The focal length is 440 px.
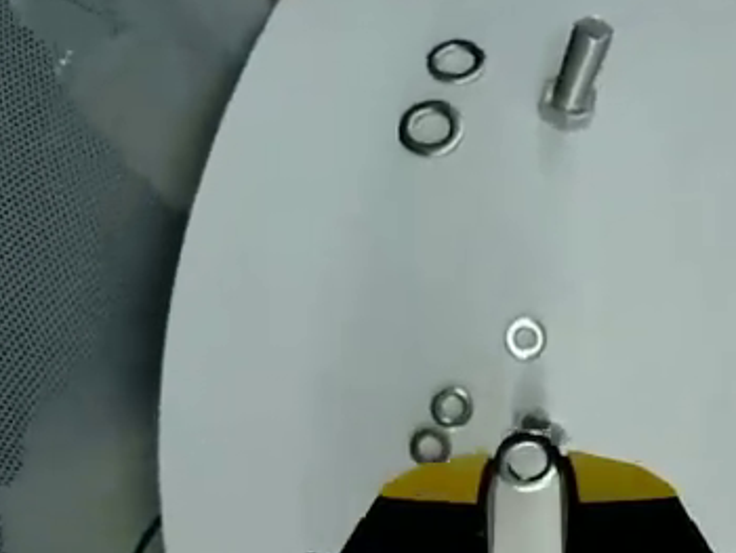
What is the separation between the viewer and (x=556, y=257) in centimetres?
20.4

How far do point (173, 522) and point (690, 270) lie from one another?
0.329 meters

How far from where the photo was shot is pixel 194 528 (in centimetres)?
21.6

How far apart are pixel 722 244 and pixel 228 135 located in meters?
0.304

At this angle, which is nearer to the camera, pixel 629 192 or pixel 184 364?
pixel 629 192

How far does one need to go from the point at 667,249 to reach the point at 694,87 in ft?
0.401

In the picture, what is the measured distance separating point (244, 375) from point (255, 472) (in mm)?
51

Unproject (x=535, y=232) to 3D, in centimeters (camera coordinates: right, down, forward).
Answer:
(8.3, -2.2, 20.9)

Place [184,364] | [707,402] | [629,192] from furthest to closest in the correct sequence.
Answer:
1. [184,364]
2. [629,192]
3. [707,402]

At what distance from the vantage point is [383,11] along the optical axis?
26.7 centimetres

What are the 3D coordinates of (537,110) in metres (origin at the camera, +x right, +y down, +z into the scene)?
(0.091, -0.095, 0.225)

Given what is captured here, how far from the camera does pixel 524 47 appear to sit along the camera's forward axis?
23.7 cm

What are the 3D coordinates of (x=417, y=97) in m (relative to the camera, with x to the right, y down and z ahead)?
(0.024, -0.103, 0.242)

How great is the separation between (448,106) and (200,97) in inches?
6.90

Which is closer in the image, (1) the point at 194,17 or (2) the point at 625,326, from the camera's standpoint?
(2) the point at 625,326

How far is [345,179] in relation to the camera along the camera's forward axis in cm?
23.9

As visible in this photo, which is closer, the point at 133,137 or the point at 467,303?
the point at 467,303

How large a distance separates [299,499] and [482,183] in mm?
189

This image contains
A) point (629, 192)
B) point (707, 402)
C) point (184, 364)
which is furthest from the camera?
point (184, 364)

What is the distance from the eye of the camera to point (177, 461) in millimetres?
226

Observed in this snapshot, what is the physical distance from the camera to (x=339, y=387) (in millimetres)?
214

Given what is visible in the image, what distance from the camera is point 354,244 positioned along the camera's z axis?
229 millimetres

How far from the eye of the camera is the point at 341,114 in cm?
25.0
